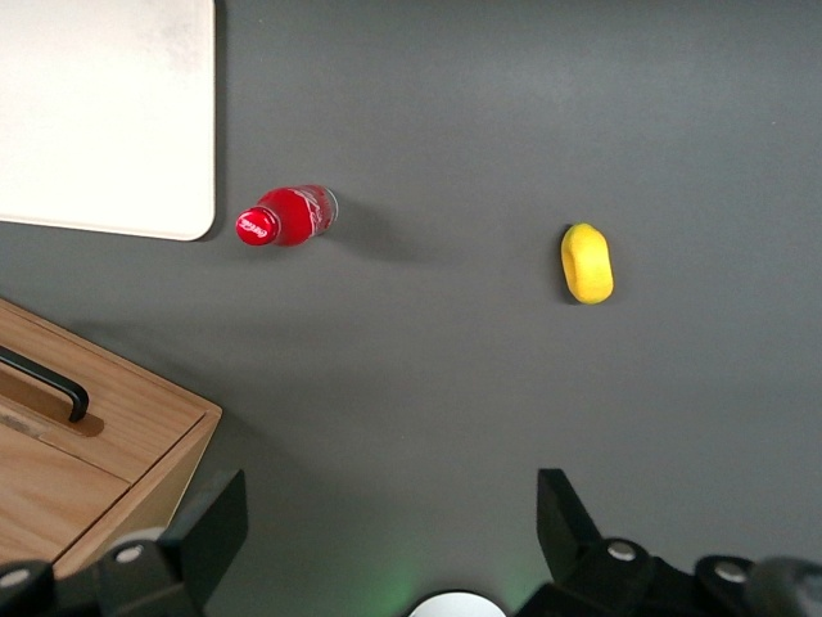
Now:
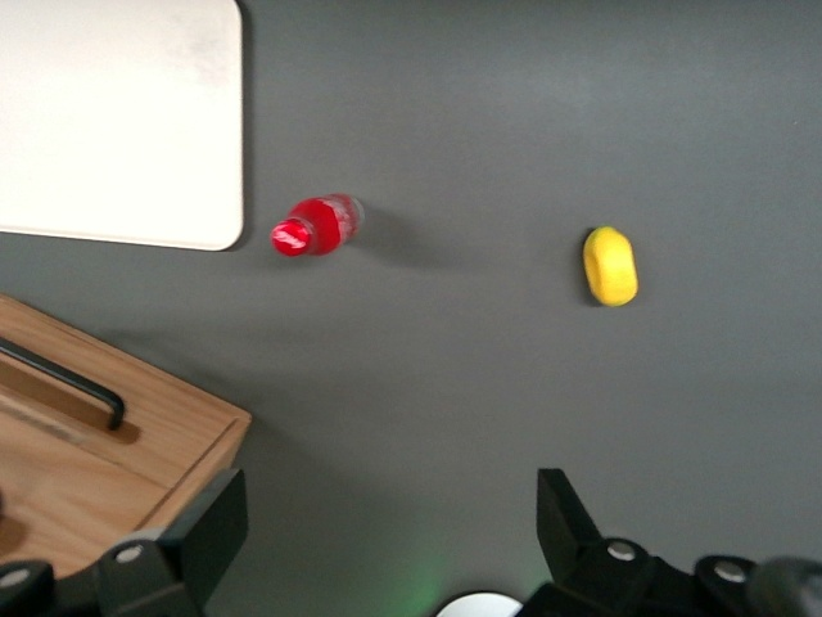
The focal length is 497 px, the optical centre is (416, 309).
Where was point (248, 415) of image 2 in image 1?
[219, 409]
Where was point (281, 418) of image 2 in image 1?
[253, 413]
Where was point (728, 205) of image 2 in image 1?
[706, 204]
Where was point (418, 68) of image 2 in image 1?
[395, 58]
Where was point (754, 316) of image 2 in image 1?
[730, 317]
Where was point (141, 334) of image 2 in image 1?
[110, 325]
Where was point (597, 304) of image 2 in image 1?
[574, 301]
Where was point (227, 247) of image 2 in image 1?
[199, 237]
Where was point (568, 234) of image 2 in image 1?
[545, 230]
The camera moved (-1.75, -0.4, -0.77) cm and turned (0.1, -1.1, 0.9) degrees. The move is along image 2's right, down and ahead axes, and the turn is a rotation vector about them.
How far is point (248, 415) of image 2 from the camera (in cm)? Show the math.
In image 1: (219, 409)
Lens distortion: small
With the camera's turn undone = (219, 409) rotated by (-0.1, 1.1, -0.9) degrees = (231, 412)
Parallax in x = 231 - 248 = -17 px
Pixels from centre = 231 - 416 = -185 px
Depth = (focal length · move right - pixels from centre · move ahead) / parallax = (497 · (-1.75) - (-185) · (-0.77)) / (-17) = (-869.75 - 142.45) / (-17) = -1012.2 / (-17) = 59.5 cm
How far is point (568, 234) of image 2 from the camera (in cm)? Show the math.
In image 1: (545, 230)
Lens distortion: small
With the camera's turn undone = (545, 230) rotated by (-0.1, 1.1, -0.9) degrees = (554, 228)
Parallax in x = 554 - 568 = -14 px
Pixels from centre = 554 - 416 = 138 px
Depth = (focal length · move right - pixels from centre · move ahead) / parallax = (497 · (-1.75) - 138 · (-0.77)) / (-14) = (-869.75 - (-106.26)) / (-14) = -763.49 / (-14) = 54.5 cm
